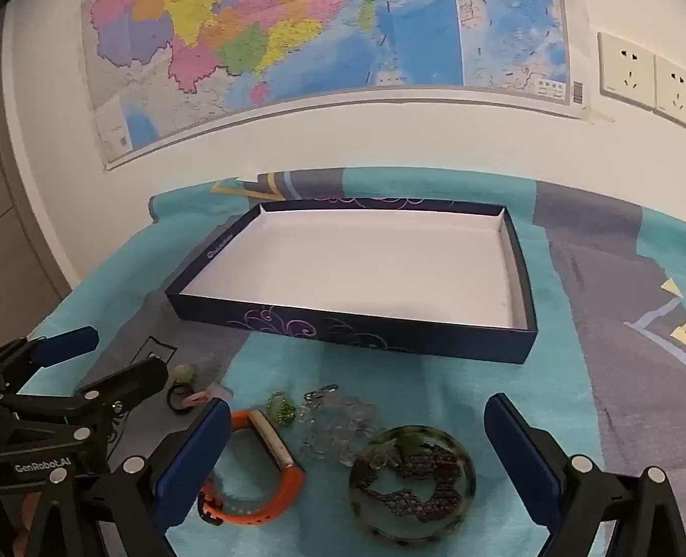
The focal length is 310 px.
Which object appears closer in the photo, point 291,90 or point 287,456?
point 287,456

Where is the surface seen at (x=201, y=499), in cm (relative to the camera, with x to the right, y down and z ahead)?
(-7.7, 11.4, 12.1)

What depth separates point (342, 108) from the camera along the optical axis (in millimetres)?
372

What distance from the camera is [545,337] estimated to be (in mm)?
188

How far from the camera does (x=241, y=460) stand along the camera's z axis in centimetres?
15.1

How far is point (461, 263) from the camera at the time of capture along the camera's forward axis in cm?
27.1

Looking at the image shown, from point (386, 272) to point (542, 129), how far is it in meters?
0.275

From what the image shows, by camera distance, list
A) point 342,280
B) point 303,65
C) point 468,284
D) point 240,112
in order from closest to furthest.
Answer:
point 468,284 < point 342,280 < point 303,65 < point 240,112

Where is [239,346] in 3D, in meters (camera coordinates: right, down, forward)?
(-0.080, 0.051, 0.228)

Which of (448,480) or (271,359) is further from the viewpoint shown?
(271,359)

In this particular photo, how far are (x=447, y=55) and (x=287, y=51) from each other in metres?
0.208

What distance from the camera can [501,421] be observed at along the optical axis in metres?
0.087

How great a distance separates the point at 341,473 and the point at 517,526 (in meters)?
0.097

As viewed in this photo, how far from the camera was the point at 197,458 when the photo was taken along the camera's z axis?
0.074 metres

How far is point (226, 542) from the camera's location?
0.355 ft

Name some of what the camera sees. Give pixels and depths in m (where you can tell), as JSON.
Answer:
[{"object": "mottled bangle", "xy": [413, 487]}, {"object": "orange wristband", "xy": [258, 475], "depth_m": 0.142}, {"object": "empty dark blue box", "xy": [354, 329], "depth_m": 0.200}, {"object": "clear bead bracelet", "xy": [339, 427]}]

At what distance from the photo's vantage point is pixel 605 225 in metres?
0.296

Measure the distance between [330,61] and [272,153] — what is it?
0.168 meters
